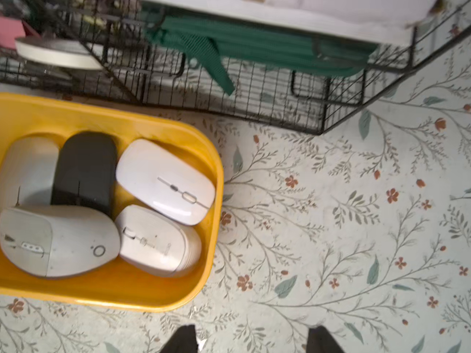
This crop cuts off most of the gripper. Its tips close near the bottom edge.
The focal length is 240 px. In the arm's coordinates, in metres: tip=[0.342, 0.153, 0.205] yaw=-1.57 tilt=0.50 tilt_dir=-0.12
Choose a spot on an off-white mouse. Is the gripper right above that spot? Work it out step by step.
Off-white mouse: pixel (161, 246)
Where the gripper would land: (245, 250)
Error right in the image ≈ -0.091 m
Error up in the image ≈ 0.008 m
Image right, in the arm's axes = (cos(yaw), sin(yaw)) = (cos(-1.57), sin(-1.57)) = (0.001, -1.000)
Image up, in the arm's axes = (-sin(yaw), cos(yaw)) = (1.000, 0.001)
Move = error right × image right + error up × image up = -0.091 × (0.001, -1.000) + 0.008 × (1.000, 0.001) = (0.008, 0.091) m
New position = tip + move = (0.342, 0.153) + (0.008, 0.091) = (0.350, 0.244) m
Distance to move = √(0.008² + 0.091²) = 0.091 m
Lined up (within 0.02 m)? 0.091 ≥ 0.02, so no
